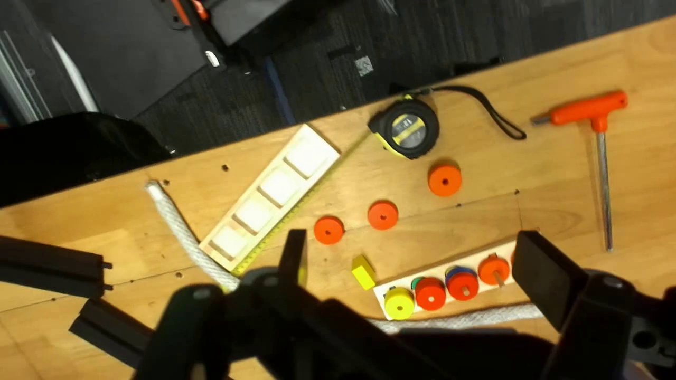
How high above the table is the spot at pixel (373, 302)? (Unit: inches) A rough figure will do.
Its height is 0 inches.
